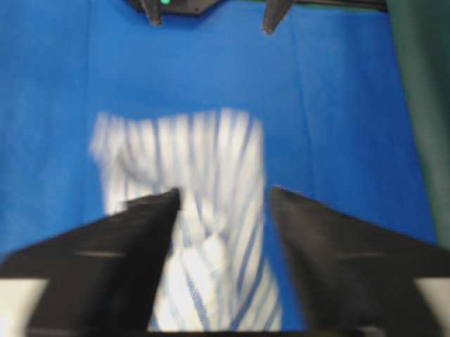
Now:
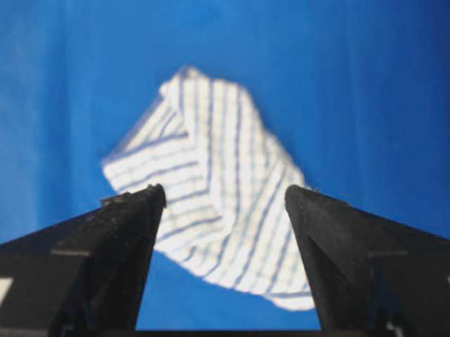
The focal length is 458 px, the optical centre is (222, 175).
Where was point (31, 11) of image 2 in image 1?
[60, 163]
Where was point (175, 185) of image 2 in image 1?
[169, 299]
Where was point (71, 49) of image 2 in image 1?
[89, 191]
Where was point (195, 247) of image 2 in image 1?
out of view
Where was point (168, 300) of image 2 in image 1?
out of view
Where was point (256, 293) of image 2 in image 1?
out of view
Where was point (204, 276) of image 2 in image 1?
out of view
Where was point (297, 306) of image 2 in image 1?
out of view
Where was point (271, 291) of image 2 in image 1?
out of view
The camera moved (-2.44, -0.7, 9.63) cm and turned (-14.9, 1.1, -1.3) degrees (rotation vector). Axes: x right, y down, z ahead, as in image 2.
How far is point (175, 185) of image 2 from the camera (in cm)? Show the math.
Match in image 1: (169, 299)
Lens distortion: small
With the camera's turn undone = (169, 299) rotated by (14.9, -1.1, 1.3) degrees = (161, 176)
Parallax in x = 161 - 175 = -14 px
Pixels from centre = 161 - 222 = -61 px
Depth = (focal length * move right - pixels from centre * move ahead) / parallax = (458 * (-2.44) - (-61) * 9.63) / (-14) = (-1117.52 - (-587.43)) / (-14) = -530.09 / (-14) = 37.9 cm
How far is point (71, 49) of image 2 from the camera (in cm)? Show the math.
Match in image 1: (89, 191)
Lens distortion: small
With the camera's turn undone = (89, 191) rotated by (14.9, -1.1, 1.3) degrees = (77, 67)
Parallax in y = 67 - 49 = 18 px
Pixels from centre = 67 - 175 = -108 px
Depth = (focal length * move down - pixels from centre * move ahead) / parallax = (458 * (-0.7) - (-108) * 9.63) / 18 = (-320.6 - (-1040.04)) / 18 = 719.44 / 18 = 40.0 cm
